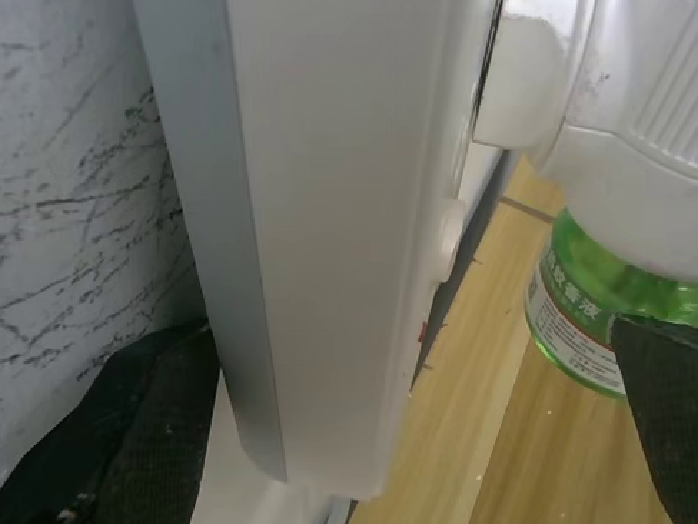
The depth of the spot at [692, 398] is 7.2 centimetres.
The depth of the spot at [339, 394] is 8.6 centimetres.
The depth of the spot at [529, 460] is 29.2 centimetres.
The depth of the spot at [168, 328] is 8.8 centimetres.
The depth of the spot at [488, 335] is 35.2 centimetres.
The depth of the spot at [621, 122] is 7.7 centimetres.
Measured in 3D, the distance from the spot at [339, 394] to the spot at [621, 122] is 5.6 centimetres.
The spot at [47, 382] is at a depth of 7.4 centimetres.
